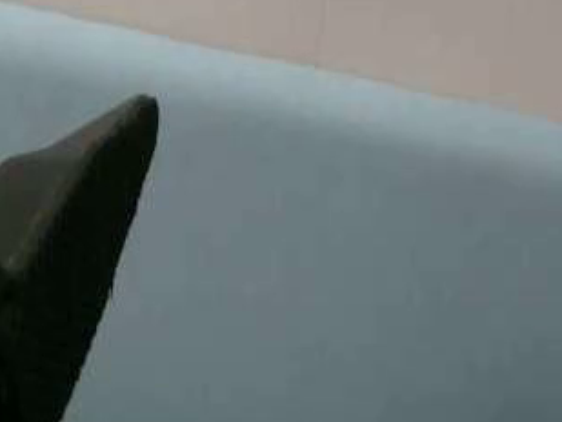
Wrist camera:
Input: Looking at this photo, what's the depth of point (550, 224) in centimeters?
Output: Somewhere near 70.1 cm.
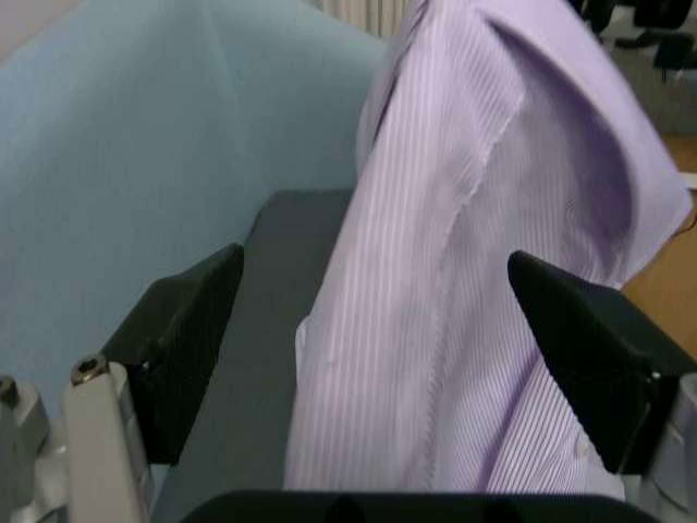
Input: Looking at this photo, what's the depth of point (228, 68) in centimeters?
Output: Somewhere near 64.6 cm.
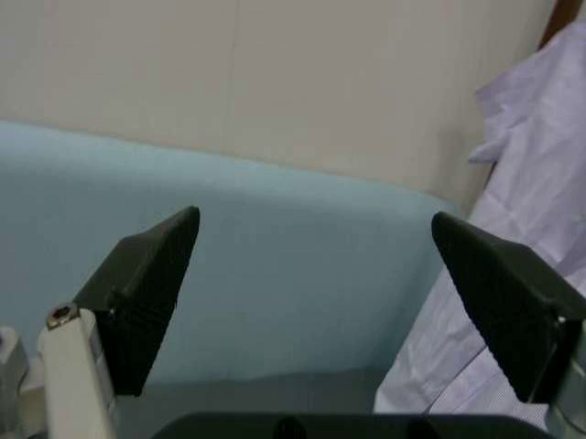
Input: Looking at this photo, what's the depth of point (312, 376) in centimeters?
Output: Somewhere near 77.4 cm.
